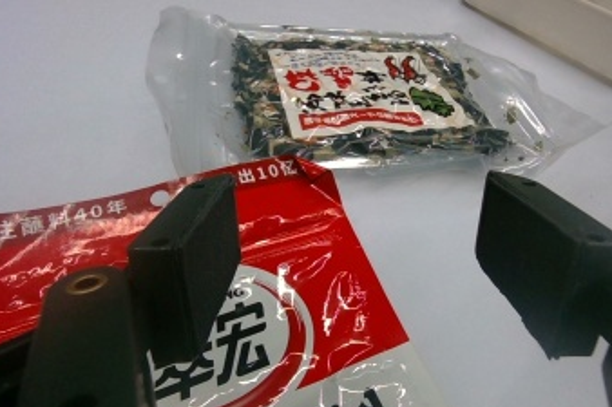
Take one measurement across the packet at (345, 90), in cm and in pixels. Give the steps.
Real size ~ 26.8 cm
Edge pixels: (153, 90), (538, 90)
Size in the image = 538 - 153 = 385 px
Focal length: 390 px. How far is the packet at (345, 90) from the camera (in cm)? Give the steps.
Distance from the camera = focal length * real size / size in the image = 390 * 26.8 / 385 = 27.1 cm
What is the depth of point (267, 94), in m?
0.245
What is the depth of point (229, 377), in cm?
14.5
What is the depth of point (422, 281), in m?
0.190
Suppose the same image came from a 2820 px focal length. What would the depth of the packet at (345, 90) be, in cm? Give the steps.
Distance from the camera = focal length * real size / size in the image = 2820 * 26.8 / 385 = 196.3 cm
